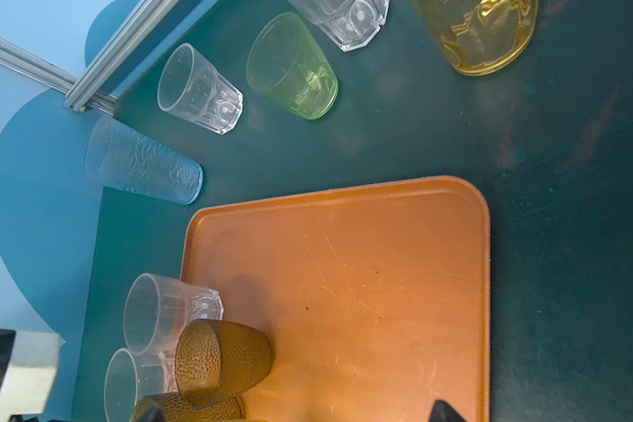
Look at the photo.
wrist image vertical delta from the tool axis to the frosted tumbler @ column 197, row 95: up by 6.3 cm
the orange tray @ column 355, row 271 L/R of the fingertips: right
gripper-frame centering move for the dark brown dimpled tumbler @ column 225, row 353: left by 5.1 cm / down by 11.5 cm
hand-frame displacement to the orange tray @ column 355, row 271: right by 6.5 cm / down by 6.5 cm / forward by 18.4 cm
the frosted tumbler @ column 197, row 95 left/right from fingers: left by 10.9 cm
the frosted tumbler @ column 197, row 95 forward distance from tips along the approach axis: 37.0 cm
